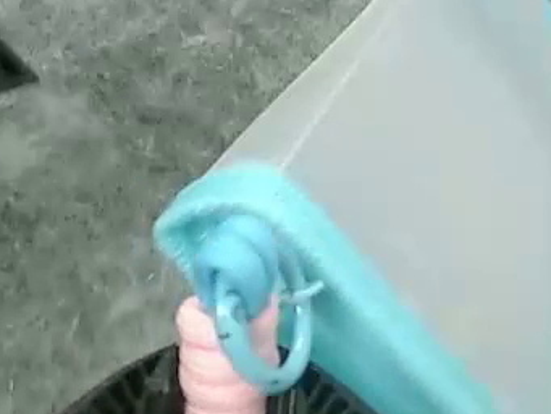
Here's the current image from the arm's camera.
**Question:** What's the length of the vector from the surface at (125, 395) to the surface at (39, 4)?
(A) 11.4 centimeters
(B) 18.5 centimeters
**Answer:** B

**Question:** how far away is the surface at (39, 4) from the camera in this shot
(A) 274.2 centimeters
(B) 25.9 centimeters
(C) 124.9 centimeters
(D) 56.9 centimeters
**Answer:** B

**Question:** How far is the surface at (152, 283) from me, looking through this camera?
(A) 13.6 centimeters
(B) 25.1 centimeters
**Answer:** B

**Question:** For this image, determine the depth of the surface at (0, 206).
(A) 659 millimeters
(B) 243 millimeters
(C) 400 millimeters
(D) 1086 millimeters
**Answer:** B

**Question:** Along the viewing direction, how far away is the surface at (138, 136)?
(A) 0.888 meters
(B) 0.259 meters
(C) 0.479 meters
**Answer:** B

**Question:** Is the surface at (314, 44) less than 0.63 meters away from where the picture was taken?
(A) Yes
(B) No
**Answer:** A

